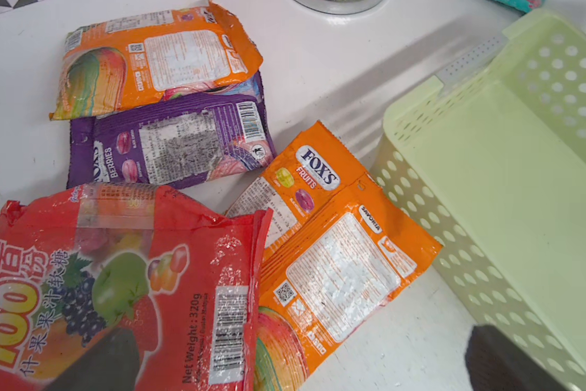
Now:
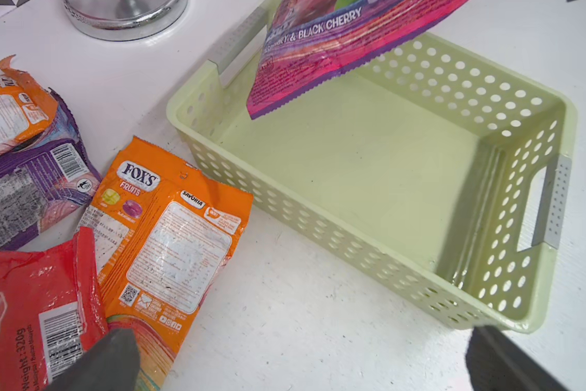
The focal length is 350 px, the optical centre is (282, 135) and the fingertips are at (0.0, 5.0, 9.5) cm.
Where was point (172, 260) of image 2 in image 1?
[333, 275]
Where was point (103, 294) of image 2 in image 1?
[260, 281]
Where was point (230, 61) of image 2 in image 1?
[453, 84]
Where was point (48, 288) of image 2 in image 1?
[229, 261]
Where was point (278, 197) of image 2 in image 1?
[472, 261]
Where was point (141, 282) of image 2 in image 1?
[299, 286]
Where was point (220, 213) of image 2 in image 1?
[396, 248]
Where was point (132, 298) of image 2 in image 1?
[287, 298]
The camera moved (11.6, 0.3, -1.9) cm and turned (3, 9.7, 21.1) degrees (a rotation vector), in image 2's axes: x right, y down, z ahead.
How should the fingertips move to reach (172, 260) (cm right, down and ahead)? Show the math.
Match in image 1: (333, 275)
Lens distortion: small
Without the rotation = (333, 275) rotated by (-3, -9.7, -21.1) degrees = (325, 276)
Shift in x = 325 - 172 = 153 px
Pixels from centre = 325 - 282 = 43 px
Depth = (focal length * move right - pixels from centre * move ahead) / shift = (350 * 11.6 - 43 * (-1.9)) / 153 = (4060 - (-81.7)) / 153 = 4141.7 / 153 = 27.1 cm
Right of the camera: about -8.6 cm
Down from the camera: about 9.1 cm
From the fingertips = (right, down, depth) - fingertips = (-8.6, 9.1, 27.1) - (0.0, 5.0, 9.5) = (-8.6, 4.1, 17.6) cm
Between the fingers? no
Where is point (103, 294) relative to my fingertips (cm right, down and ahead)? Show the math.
Match in image 1: (260, 281)
Lens distortion: small
Without the rotation = (260, 281) rotated by (-3, -9.7, -21.1) degrees = (260, 314)
Shift in x = 260 - 103 = 157 px
Pixels from centre = 260 - 282 = -22 px
Depth = (focal length * move right - pixels from centre * move ahead) / shift = (350 * 11.6 - (-22) * (-1.9)) / 157 = (4060 - 41.8) / 157 = 4018.2 / 157 = 25.6 cm
Right of the camera: about -13.3 cm
Down from the camera: about 10.9 cm
From the fingertips = (right, down, depth) - fingertips = (-13.3, 10.9, 25.6) - (0.0, 5.0, 9.5) = (-13.3, 5.9, 16.1) cm
Between the fingers? no
